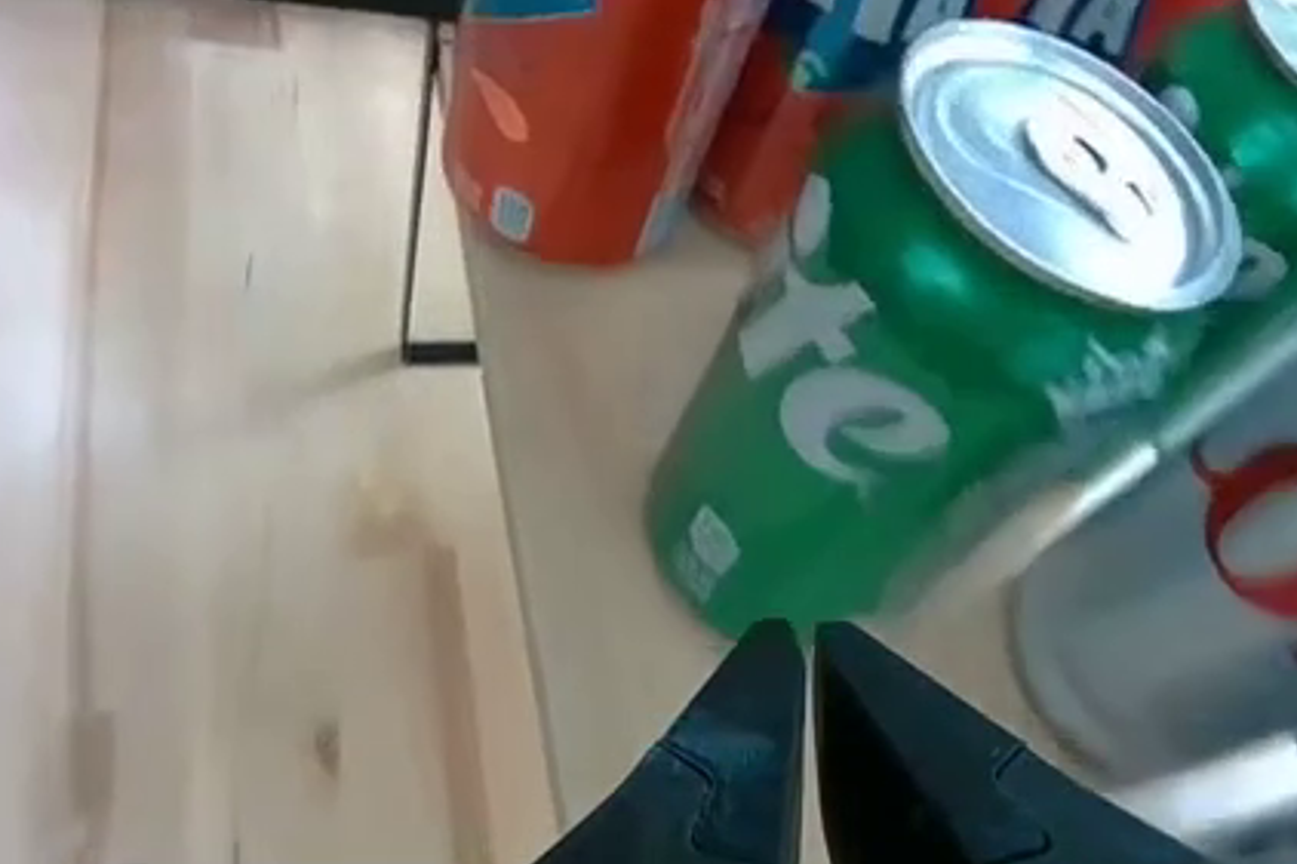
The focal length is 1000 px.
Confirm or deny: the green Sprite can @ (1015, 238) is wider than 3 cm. yes
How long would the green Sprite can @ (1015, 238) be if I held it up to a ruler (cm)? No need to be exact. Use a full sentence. From one end to the other, the green Sprite can @ (1015, 238) is roughly 13 cm.
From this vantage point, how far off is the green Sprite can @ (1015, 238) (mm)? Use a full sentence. The range from the camera to the green Sprite can @ (1015, 238) is 129 mm.
